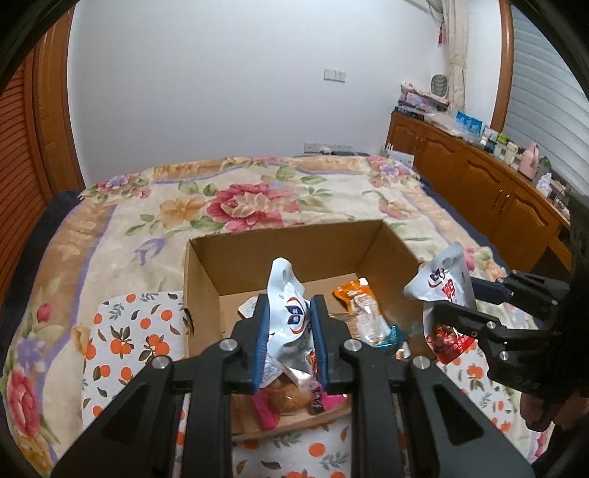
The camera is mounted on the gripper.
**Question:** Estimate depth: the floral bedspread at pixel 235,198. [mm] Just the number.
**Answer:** 652

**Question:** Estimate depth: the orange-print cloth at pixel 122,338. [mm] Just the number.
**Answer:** 264

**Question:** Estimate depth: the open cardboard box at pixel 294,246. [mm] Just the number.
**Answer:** 339

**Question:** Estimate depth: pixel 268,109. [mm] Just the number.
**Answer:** 1374

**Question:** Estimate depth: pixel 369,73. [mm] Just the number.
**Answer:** 1319

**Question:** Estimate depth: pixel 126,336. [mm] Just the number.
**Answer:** 268

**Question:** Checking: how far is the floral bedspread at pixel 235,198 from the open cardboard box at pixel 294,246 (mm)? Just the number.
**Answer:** 383

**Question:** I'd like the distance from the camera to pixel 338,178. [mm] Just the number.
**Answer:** 812

